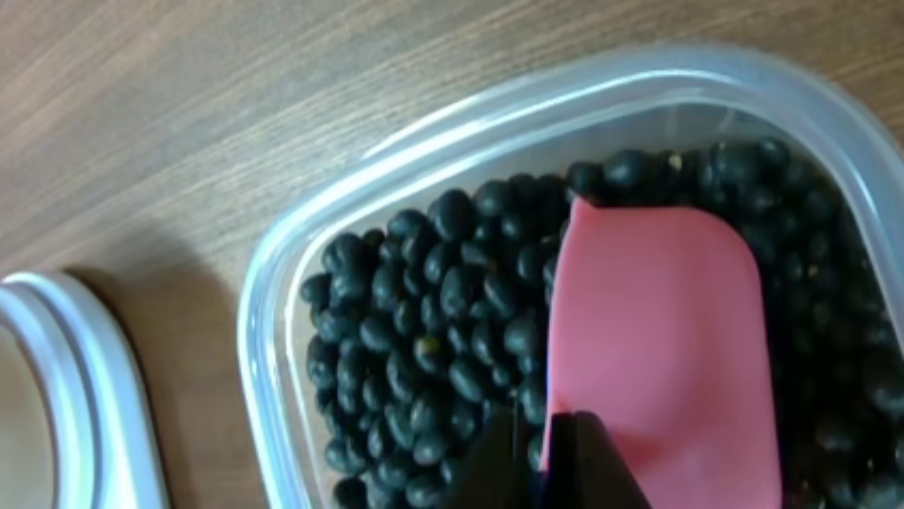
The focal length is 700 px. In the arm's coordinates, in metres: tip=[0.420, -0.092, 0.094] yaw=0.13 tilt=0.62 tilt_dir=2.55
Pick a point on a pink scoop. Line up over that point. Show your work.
Pink scoop: pixel (655, 324)
Spot straight below the gripper: (615, 394)
Error right in the image ≈ 0.005 m
Error up in the image ≈ 0.012 m
Image right, in the arm's axes = (cos(yaw), sin(yaw)) = (cos(0.13), sin(0.13)) = (0.992, 0.130)
Image up, in the arm's axes = (-sin(yaw), cos(yaw)) = (-0.130, 0.992)
Move = error right · image right + error up · image up = 0.005 · (0.992, 0.130) + 0.012 · (-0.130, 0.992) = (0.003, 0.013) m
New position = tip + move = (0.420, -0.092) + (0.003, 0.013) = (0.423, -0.079) m
Distance to move = √(0.003² + 0.013²) = 0.013 m
Lined up to begin with (within 0.02 m)? 0.013 < 0.02, so yes
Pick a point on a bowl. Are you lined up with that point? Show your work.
Bowl: pixel (665, 97)
Spot straight below the gripper: (615, 394)
Error right in the image ≈ 0.004 m
Error up in the image ≈ 0.051 m
Image right, in the arm's axes = (cos(yaw), sin(yaw)) = (cos(0.13), sin(0.13)) = (0.992, 0.130)
Image up, in the arm's axes = (-sin(yaw), cos(yaw)) = (-0.130, 0.992)
Move = error right · image right + error up · image up = 0.004 · (0.992, 0.130) + 0.051 · (-0.130, 0.992) = (-0.003, 0.051) m
New position = tip + move = (0.420, -0.092) + (-0.003, 0.051) = (0.417, -0.041) m
Distance to move = √((-0.003)² + 0.051²) = 0.051 m
Lined up (within 0.02 m)? 0.051 ≥ 0.02, so no
